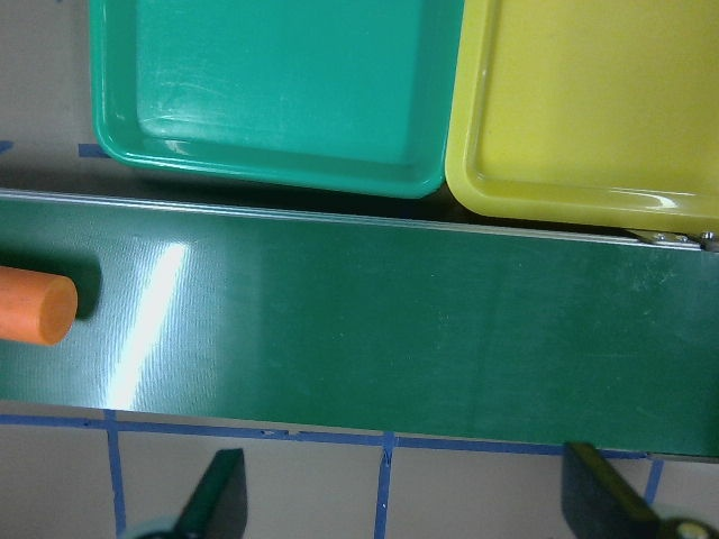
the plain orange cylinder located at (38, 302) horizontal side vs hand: left
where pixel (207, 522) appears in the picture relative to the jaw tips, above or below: below
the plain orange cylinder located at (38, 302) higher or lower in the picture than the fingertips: higher
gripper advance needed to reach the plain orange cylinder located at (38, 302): 6 inches
